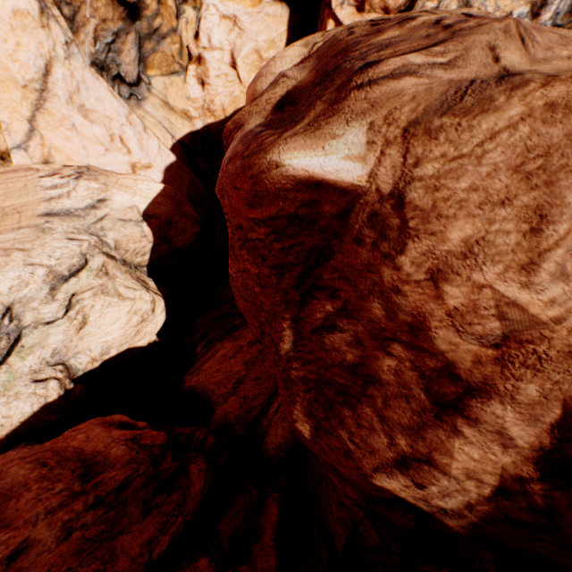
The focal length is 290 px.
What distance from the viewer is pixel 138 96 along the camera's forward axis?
20.5 meters

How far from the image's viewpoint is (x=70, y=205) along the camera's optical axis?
9.61 meters

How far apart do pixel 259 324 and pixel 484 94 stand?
20.2 feet

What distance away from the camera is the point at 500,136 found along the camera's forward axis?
3.70 m

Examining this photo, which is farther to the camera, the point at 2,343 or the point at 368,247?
the point at 2,343

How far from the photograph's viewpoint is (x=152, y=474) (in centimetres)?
723

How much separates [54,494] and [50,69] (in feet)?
49.0

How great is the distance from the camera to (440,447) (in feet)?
14.8

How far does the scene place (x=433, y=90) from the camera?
14.7ft

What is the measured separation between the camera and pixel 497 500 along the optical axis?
457cm

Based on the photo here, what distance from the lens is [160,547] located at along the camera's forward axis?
6.19 m

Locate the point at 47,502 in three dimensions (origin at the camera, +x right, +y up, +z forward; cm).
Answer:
(-489, -445, 587)

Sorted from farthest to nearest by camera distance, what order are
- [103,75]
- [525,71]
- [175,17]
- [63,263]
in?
[175,17]
[103,75]
[63,263]
[525,71]

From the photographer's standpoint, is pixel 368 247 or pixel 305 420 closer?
pixel 368 247

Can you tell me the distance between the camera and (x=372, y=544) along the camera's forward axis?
6.57 m

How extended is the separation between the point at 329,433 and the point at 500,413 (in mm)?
3337

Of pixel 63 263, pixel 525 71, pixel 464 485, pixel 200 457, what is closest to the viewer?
pixel 464 485

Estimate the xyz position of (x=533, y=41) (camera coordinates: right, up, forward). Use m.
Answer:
(4.85, 4.79, 5.61)

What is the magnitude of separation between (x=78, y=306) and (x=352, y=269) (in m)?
9.47

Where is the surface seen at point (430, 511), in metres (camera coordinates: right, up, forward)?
(2.79, -4.36, 5.52)

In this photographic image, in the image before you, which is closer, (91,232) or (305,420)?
(305,420)

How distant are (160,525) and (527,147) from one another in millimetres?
9759

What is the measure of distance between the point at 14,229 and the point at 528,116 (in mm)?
12170
